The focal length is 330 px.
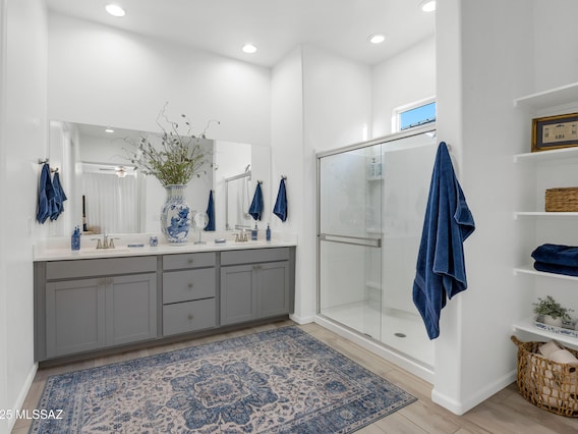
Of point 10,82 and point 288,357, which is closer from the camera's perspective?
point 10,82

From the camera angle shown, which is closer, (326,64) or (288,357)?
(288,357)

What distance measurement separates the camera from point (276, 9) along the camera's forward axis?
288 cm

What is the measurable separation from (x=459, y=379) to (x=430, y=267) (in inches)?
26.5

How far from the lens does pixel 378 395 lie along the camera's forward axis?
6.82ft

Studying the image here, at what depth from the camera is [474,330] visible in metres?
1.96

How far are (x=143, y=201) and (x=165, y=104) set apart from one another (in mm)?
1019

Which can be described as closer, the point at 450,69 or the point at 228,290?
the point at 450,69

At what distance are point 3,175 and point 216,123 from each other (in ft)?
7.43

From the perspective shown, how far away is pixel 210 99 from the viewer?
365 centimetres

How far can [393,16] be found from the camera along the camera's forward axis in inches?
116

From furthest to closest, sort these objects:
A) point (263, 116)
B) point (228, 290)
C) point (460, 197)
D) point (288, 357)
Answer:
point (263, 116)
point (228, 290)
point (288, 357)
point (460, 197)

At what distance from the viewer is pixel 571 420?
180 cm

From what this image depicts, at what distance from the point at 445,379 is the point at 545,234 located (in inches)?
50.0

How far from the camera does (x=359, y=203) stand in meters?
3.07

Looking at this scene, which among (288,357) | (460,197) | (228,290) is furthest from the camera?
(228,290)

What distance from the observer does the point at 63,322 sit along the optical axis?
8.27 ft

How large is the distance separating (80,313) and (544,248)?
10.9 feet

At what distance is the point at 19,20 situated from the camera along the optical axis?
6.72 feet

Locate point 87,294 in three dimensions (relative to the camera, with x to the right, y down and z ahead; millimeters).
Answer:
(-1550, 599, 2591)

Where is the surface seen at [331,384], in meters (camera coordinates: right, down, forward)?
(0.29, 1.13, 2.21)

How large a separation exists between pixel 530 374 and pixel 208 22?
3.74m

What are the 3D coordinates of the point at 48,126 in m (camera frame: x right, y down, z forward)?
(-2.05, -0.77, 2.89)
